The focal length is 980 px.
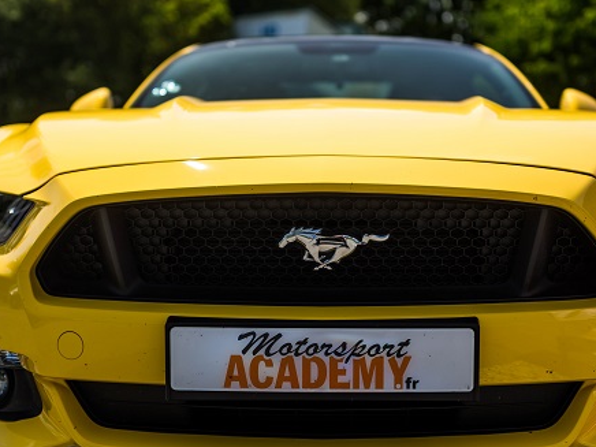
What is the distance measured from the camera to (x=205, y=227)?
2.05 meters

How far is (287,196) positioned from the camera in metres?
1.98

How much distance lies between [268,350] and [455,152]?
0.59 meters

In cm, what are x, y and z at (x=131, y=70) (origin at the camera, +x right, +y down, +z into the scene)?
(-663, -612, 3918)

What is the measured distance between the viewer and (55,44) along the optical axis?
4065cm

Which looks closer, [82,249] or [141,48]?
[82,249]

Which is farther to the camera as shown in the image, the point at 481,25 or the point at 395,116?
the point at 481,25

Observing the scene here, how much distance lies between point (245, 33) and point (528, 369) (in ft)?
149

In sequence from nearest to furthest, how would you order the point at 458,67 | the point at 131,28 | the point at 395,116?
the point at 395,116, the point at 458,67, the point at 131,28

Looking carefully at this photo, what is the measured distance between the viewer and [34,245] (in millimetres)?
2027

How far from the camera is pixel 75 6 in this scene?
124ft

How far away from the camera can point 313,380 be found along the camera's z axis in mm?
1911

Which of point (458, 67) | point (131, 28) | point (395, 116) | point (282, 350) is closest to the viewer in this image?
point (282, 350)

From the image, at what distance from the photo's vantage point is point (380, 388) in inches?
75.4

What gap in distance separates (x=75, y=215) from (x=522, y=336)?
0.93m

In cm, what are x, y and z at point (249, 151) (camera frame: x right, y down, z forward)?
(-10, -16, 210)

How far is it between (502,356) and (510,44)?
1298 inches

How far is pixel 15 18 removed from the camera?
3884 cm

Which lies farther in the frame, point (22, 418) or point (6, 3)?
point (6, 3)

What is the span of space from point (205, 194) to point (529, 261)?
26.3 inches

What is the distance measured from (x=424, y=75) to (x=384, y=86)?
0.23 m

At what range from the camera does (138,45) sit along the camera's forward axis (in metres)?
38.1

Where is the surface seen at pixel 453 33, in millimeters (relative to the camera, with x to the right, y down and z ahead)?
(6877, -8424, 43007)
